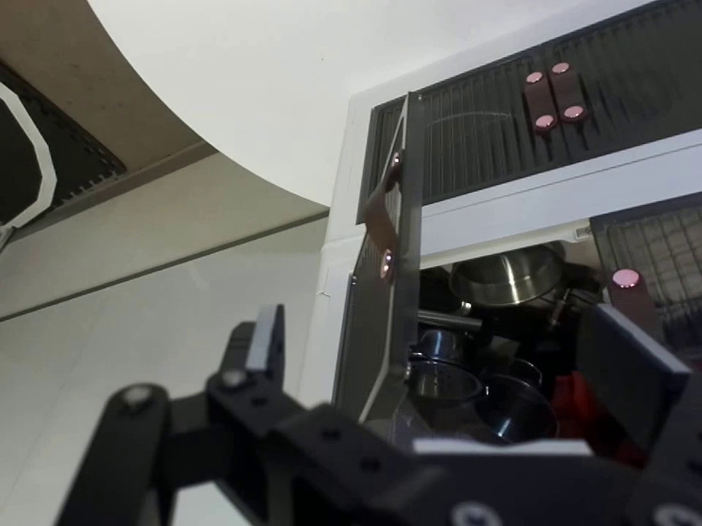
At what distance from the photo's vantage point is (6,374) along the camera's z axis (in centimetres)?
156.0

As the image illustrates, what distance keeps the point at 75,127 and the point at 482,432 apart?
1756 millimetres

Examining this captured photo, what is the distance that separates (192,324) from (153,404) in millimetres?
1170

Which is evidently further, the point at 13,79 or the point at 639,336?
the point at 13,79

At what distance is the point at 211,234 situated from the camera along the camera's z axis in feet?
4.824

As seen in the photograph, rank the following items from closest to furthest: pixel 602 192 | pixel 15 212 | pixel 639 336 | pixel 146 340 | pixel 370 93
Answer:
pixel 639 336 < pixel 602 192 < pixel 370 93 < pixel 146 340 < pixel 15 212

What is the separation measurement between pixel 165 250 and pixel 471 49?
1144 mm

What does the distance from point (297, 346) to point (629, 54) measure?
70.9 centimetres

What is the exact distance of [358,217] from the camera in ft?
1.758

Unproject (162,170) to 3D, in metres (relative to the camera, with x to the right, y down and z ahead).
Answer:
(-0.684, -0.336, 1.919)

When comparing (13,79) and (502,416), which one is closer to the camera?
(502,416)

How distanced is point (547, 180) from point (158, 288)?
119.1cm

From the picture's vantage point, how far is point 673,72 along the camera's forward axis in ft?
1.504

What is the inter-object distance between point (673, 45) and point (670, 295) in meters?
0.237

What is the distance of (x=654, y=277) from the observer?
38.2 centimetres

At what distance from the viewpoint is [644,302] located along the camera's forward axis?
340 millimetres

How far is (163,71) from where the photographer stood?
71.1 cm

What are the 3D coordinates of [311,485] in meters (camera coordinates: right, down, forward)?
(-0.007, 0.038, 0.091)

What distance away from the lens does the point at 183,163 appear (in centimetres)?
188.4

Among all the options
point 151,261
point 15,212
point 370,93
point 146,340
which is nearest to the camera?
point 370,93

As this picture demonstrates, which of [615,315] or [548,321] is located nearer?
[615,315]

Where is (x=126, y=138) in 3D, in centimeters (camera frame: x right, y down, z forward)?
(-78.6, -43.8, 184.9)

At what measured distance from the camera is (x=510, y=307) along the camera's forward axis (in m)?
0.526
